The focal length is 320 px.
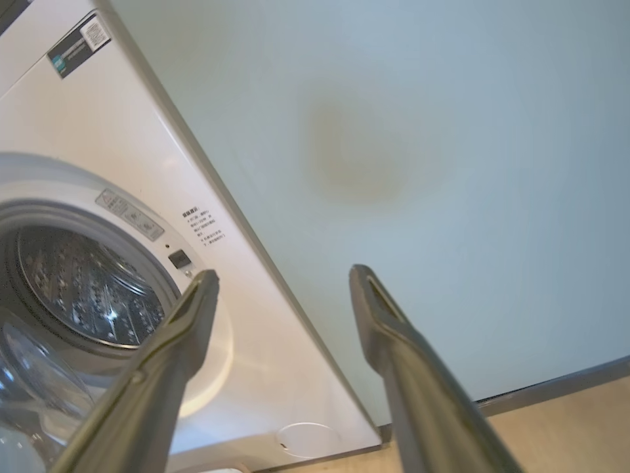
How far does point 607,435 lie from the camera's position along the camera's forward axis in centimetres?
46.5

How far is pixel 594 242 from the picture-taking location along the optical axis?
0.367 m

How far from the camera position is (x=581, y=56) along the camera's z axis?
27.8cm

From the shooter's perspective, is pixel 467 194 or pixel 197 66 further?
pixel 467 194

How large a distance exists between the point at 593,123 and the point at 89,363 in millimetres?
736

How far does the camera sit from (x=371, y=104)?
0.960 feet

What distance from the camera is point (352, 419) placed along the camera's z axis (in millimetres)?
519

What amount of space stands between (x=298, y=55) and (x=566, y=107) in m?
0.242

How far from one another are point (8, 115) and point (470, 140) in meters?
0.448

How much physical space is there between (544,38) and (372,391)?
18.06 inches

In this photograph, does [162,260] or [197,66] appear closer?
[197,66]

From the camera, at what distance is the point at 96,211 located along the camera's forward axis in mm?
352

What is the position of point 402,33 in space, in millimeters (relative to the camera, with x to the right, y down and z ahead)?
(71, -166, 267)

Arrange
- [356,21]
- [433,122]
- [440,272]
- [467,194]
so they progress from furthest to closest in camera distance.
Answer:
1. [440,272]
2. [467,194]
3. [433,122]
4. [356,21]

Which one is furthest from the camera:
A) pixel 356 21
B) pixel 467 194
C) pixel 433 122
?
pixel 467 194

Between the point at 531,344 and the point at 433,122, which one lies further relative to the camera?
the point at 531,344

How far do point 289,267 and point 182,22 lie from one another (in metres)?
0.259

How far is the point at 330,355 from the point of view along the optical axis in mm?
456

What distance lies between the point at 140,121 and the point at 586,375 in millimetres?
668

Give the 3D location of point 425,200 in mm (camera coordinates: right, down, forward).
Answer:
(111, -37, 339)

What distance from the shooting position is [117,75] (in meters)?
0.271

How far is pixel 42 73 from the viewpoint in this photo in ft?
0.878

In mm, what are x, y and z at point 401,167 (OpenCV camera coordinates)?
(83, -66, 321)
